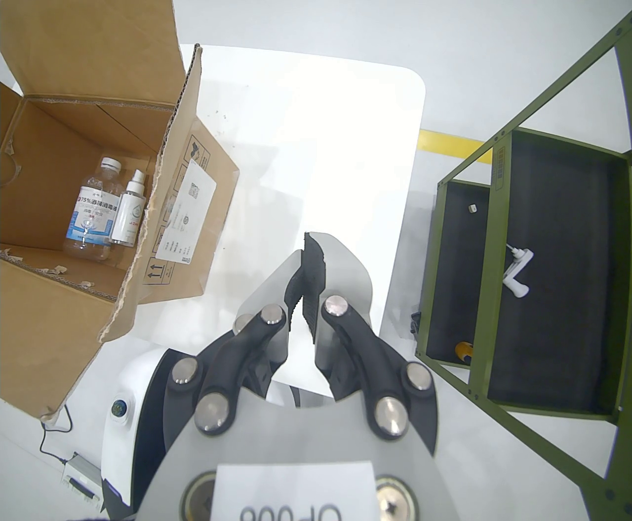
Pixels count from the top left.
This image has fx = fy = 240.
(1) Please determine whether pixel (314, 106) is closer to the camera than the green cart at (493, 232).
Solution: Yes.
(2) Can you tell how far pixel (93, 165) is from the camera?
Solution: Around 44.7 cm.
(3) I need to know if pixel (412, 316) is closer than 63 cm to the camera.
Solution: No.
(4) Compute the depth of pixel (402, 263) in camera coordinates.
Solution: Around 99.2 cm.
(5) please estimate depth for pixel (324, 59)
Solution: Around 43.0 cm.
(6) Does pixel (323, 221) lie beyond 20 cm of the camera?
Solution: Yes.
